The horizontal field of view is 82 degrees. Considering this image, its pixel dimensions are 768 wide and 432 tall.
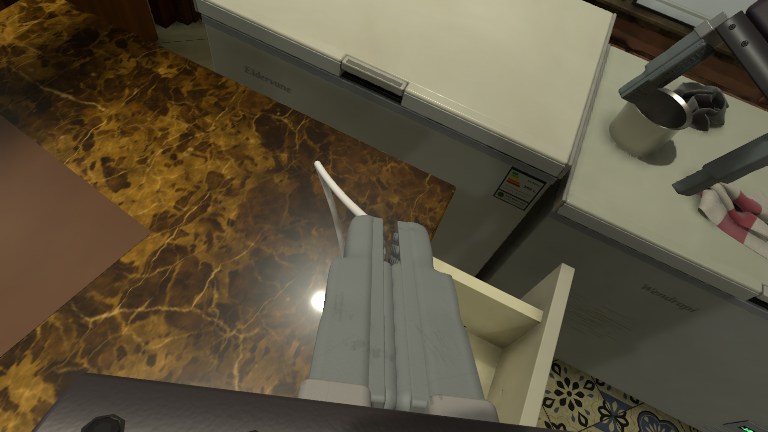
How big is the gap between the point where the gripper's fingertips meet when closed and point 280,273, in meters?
0.35

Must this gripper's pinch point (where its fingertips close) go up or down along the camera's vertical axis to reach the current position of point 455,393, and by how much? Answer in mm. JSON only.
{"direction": "down", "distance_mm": 19}

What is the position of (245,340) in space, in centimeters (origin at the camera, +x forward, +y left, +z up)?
(43.8, 13.6, -12.2)

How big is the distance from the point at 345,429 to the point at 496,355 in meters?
0.63

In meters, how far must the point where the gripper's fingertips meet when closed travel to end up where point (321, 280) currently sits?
0.34

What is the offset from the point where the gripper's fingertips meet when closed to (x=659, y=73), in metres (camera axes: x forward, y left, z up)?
(0.247, -0.247, 0.141)

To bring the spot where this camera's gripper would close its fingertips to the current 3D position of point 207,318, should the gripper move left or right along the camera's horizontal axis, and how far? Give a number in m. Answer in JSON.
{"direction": "left", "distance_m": 0.175}

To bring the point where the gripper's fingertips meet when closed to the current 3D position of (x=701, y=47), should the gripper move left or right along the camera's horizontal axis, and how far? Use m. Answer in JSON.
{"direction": "right", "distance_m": 0.268}

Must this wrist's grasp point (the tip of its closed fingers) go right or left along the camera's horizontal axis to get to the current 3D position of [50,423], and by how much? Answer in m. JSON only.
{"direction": "left", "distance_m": 0.040}

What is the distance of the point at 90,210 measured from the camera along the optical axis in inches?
18.96

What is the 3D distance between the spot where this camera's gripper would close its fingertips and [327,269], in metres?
0.35

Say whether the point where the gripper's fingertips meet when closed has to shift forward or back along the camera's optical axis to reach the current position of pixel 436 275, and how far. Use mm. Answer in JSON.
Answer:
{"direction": "back", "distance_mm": 35}

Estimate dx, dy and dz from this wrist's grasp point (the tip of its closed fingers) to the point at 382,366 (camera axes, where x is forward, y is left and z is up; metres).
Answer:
(-0.067, 0.000, -0.016)

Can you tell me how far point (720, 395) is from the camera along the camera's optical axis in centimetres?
120.2

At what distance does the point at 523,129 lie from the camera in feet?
2.84

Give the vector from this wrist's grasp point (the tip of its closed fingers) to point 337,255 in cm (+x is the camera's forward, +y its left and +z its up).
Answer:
(34.8, 5.2, -3.1)

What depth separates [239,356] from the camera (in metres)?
0.43

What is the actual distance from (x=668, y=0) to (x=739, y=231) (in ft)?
2.04

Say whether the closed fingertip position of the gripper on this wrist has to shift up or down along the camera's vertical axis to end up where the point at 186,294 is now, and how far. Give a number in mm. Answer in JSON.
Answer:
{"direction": "down", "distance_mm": 66}

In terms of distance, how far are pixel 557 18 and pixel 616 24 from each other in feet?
0.83
